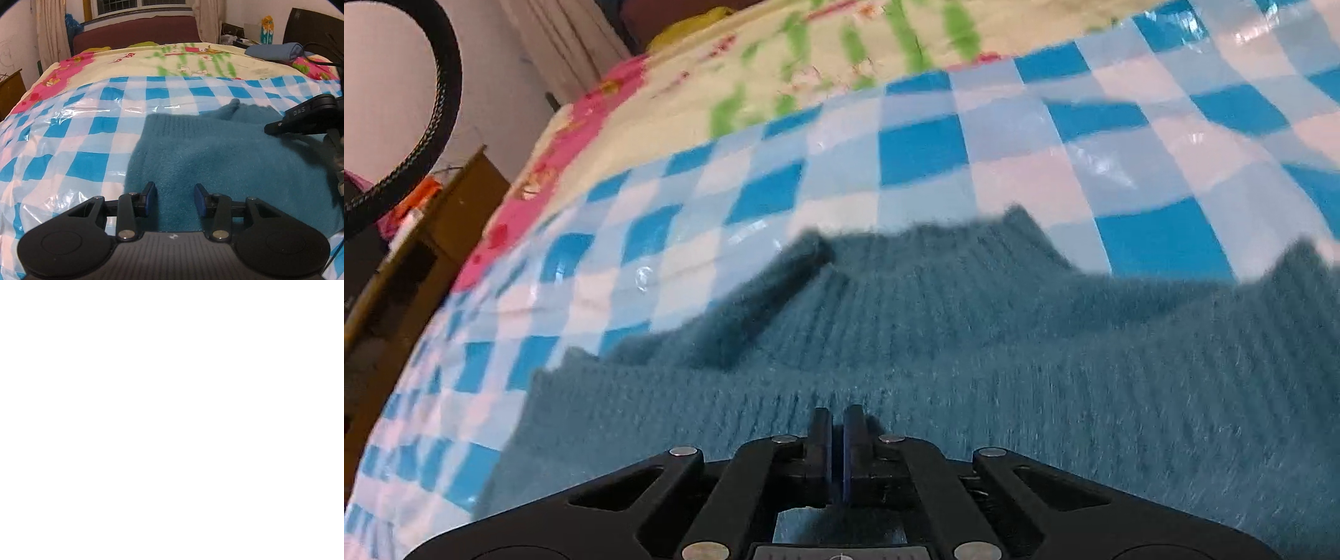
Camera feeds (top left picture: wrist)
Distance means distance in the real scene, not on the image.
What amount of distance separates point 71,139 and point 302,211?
363 millimetres

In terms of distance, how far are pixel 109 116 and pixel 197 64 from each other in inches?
15.14

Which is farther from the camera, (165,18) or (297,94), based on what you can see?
(165,18)

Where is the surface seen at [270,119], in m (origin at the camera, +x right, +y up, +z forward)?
(0.200, 0.063, 0.281)

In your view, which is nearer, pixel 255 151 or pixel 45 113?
pixel 255 151

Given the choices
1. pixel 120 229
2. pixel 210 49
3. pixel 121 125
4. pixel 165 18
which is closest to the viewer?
pixel 120 229

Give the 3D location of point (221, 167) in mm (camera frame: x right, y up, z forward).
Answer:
(54, -19, 172)

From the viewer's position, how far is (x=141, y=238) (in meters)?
0.06

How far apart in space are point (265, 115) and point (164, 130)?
0.728 feet

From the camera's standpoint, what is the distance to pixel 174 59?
533 millimetres

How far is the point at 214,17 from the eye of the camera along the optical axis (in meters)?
1.33

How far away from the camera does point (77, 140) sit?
246mm

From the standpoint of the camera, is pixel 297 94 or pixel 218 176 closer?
pixel 218 176

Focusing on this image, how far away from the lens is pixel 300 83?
41.6 centimetres

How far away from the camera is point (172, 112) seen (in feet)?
1.04

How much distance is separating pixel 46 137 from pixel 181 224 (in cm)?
29.6

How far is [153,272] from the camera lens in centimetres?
4.0

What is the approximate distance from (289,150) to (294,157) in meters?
0.02

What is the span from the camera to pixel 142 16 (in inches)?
56.76

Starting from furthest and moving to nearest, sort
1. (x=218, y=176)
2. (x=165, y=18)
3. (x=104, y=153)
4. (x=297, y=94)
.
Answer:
(x=165, y=18), (x=297, y=94), (x=104, y=153), (x=218, y=176)

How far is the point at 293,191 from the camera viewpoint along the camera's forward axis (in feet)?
0.48

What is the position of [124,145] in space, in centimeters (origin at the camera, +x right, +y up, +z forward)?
(-7.6, 0.7, 24.4)

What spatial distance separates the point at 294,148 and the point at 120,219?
0.25m
